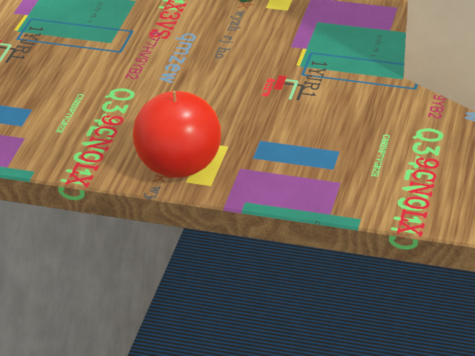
For the spot at (172, 112) versus the spot at (399, 0), closer to the camera is the spot at (172, 112).
The spot at (399, 0) and the spot at (172, 112) sit about 0.4 m from each other.
Seen from the camera, the spot at (429, 73) lies at a depth of 1.3 m.
The depth at the spot at (459, 75) is 1.3 m.
The spot at (119, 289) appears at a camera distance of 2.2 m.
